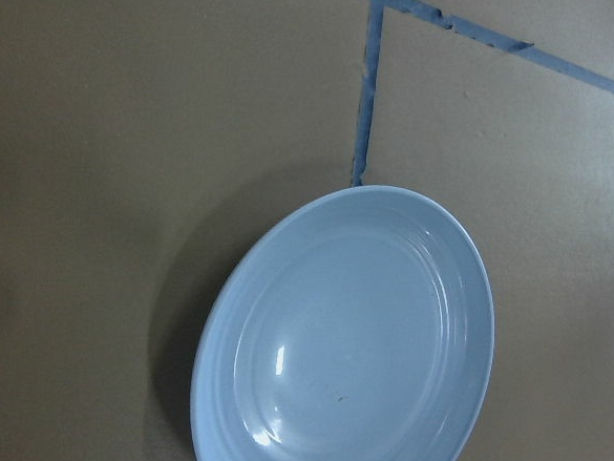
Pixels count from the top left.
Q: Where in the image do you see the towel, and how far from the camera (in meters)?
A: No towel in view, so I can't say.
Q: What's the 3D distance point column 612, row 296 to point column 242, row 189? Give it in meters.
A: The distance is about 0.368 metres.
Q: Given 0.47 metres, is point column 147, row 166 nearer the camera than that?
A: yes
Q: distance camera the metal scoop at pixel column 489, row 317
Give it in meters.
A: I can't spot any metal scoop.
